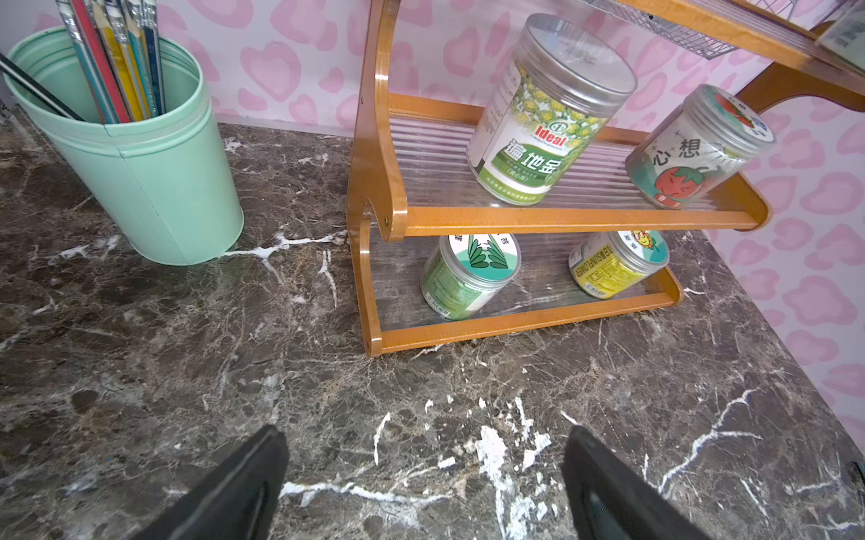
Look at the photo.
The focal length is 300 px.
side shift to align with the sunflower jar seen at 569,81:
Right: 88 millimetres
fingertip move to the mint-green pencil cup seen at 154,171:
Left: 193 millimetres, then up: 49 millimetres, then forward: 162 millimetres
sideways move to the bottom green jar seen at 473,263:
Right: 47 millimetres
fingertip plane to the bottom green jar seen at 473,263:
193 millimetres
approach-axis distance from the gripper tips to the sunflower jar seen at 569,81:
148 millimetres
